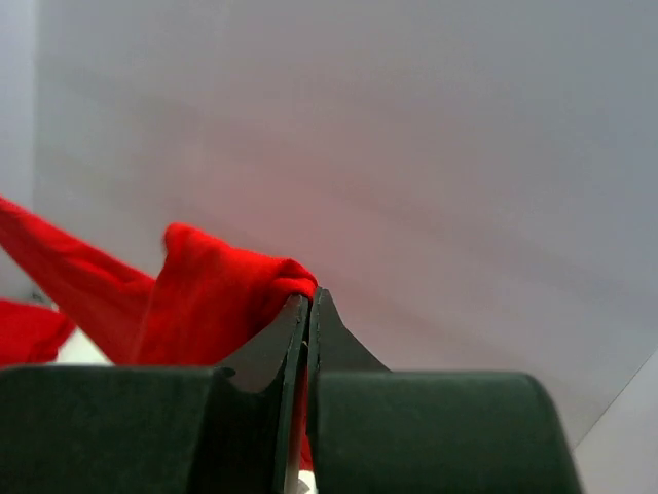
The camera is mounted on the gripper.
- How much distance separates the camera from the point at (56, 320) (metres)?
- It's about 0.859 m away.
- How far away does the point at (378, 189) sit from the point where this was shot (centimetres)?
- Roughly 65.7 cm.
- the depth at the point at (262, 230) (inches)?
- 29.4 in.
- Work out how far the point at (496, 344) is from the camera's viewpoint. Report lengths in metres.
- That's 0.676 m.
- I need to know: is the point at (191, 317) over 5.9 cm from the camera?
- Yes
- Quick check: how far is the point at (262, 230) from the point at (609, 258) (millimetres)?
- Looks like 560 mm.
